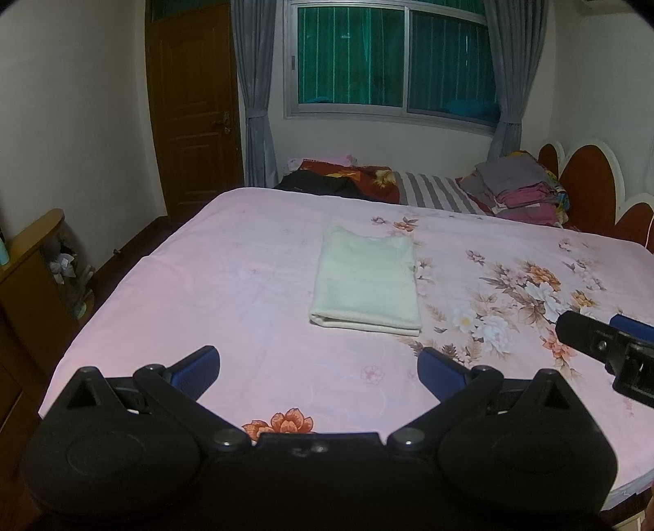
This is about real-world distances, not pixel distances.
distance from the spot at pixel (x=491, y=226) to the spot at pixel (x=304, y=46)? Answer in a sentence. The Euclidean distance from the spot at pixel (x=491, y=226) to the spot at pixel (x=304, y=46) measures 1.93 m.
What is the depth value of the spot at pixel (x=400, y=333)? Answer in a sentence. The estimated depth of the spot at pixel (x=400, y=333) from the camera is 0.47 m.
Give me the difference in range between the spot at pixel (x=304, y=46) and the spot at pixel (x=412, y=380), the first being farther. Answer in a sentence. Seen from the camera, the spot at pixel (x=304, y=46) lies further off than the spot at pixel (x=412, y=380) by about 1.37 m.
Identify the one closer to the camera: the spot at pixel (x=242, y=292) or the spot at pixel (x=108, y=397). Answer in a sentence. Comparing the spot at pixel (x=242, y=292) and the spot at pixel (x=108, y=397), the smaller distance from the camera belongs to the spot at pixel (x=108, y=397).
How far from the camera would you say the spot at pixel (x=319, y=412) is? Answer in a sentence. The estimated depth of the spot at pixel (x=319, y=412) from the camera is 0.35 m.
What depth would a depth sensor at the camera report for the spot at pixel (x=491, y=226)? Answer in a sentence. In this image, the depth of the spot at pixel (x=491, y=226) is roughly 0.80 m.
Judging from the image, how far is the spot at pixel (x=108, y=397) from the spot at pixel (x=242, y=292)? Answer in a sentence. The estimated distance from the spot at pixel (x=242, y=292) to the spot at pixel (x=108, y=397) is 0.48 m.
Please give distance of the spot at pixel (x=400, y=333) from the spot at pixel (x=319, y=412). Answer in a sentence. In the real scene, the spot at pixel (x=400, y=333) and the spot at pixel (x=319, y=412) are separated by 0.19 m, point to point.
